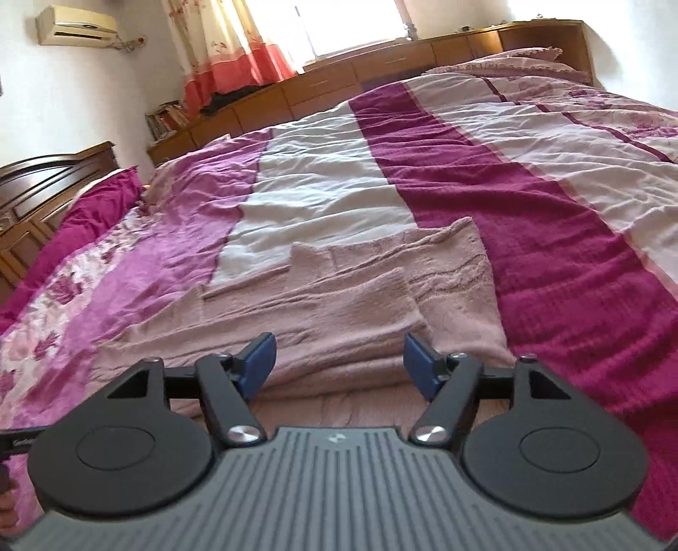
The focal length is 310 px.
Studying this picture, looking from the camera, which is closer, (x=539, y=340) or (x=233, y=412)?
(x=233, y=412)

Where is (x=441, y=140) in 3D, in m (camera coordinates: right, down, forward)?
(0.200, -0.241, 0.563)

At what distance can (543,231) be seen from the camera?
26.1cm

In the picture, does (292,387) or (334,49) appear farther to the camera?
(334,49)

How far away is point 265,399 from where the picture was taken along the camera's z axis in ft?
0.742

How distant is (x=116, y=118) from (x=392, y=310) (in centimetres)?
264.8

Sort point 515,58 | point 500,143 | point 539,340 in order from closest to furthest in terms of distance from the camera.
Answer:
point 539,340, point 500,143, point 515,58

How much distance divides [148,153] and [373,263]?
2.658 m

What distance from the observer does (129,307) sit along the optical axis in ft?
1.554

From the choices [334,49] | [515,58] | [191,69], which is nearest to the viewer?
[515,58]

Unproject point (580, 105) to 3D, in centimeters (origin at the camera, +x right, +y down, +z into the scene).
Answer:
(54.4, -35.8, 48.8)

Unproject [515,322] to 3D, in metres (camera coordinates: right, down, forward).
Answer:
(0.132, 0.043, 0.207)

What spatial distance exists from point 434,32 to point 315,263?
2.906m

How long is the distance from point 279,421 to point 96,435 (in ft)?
0.585

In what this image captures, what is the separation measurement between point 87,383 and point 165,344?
6.61 inches

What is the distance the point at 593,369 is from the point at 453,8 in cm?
321.8

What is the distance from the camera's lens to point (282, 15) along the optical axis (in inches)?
83.09

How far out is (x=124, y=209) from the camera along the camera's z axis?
1.093m

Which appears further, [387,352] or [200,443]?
[387,352]

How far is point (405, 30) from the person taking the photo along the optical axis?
210.4 centimetres

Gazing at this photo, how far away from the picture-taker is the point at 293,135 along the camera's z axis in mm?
908

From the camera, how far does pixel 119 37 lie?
5.932ft

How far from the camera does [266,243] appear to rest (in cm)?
46.5
